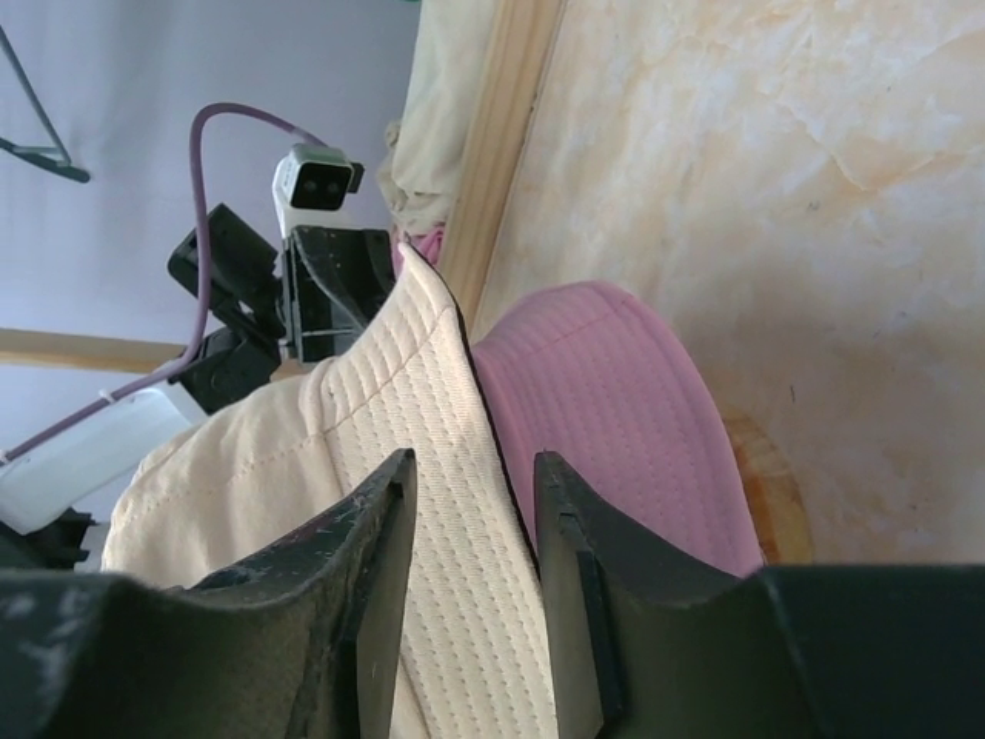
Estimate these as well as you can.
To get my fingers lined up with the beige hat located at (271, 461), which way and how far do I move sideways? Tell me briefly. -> From here, 0.065 m left.
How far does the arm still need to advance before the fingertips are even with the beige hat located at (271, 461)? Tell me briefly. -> About 0.020 m.
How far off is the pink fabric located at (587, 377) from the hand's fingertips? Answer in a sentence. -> Distance is 0.072 m.
